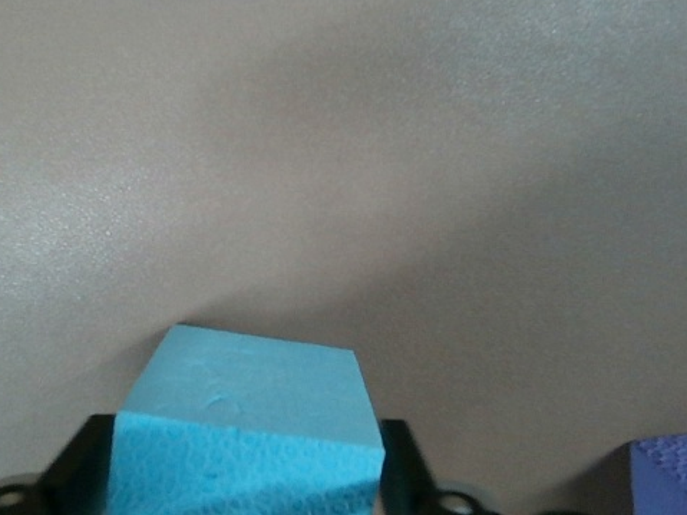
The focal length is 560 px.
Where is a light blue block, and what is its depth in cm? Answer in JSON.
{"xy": [247, 448], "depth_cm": 12.1}
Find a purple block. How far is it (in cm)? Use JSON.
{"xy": [684, 475], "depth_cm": 16.5}
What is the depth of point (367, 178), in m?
0.17
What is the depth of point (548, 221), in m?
0.17
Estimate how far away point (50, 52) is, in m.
0.17
